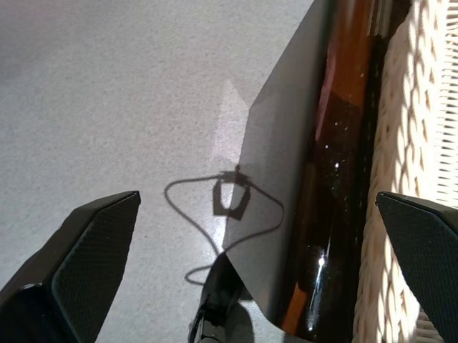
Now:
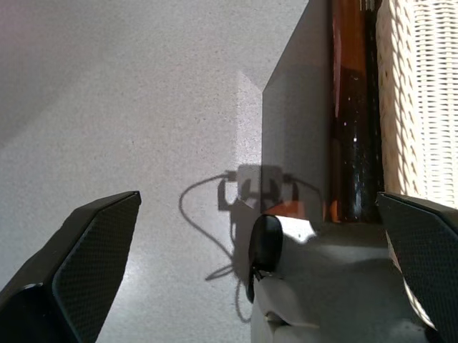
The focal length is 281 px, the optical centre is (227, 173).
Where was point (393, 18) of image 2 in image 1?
[411, 53]
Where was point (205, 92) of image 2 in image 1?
[185, 97]
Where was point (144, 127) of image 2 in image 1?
[110, 125]
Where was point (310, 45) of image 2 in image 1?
[300, 67]
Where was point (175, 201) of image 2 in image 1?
hidden
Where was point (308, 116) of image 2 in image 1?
[282, 157]
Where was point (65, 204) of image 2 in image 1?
[3, 196]
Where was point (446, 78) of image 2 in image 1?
out of view
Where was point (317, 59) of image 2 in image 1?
[303, 87]
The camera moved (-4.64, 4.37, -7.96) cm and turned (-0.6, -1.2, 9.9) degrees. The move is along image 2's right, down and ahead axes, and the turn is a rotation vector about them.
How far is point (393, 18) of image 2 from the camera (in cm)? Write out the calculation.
Match in image 1: (411, 53)
Lens distortion: small
With the camera's turn undone = (411, 53) rotated by (0.6, 1.2, -9.9) degrees = (396, 17)
Disparity in x = 396 - 393 = 3 px, too small to triangulate
Depth ≈ 22.1 cm
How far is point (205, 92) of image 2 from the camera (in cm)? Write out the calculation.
Match in image 1: (185, 97)
Lens distortion: small
With the camera's turn undone = (185, 97) rotated by (0.6, 1.2, -9.9) degrees = (178, 102)
Disparity in x = 178 - 205 = -27 px
Pixels from centre = 178 - 227 = -49 px
Depth = (focal length × move right - pixels from centre × move ahead) / disparity = (281 × (-4.64) - (-49) × (-7.96)) / (-27) = (-1303.84 - 390.04) / (-27) = -1693.88 / (-27) = 62.7 cm
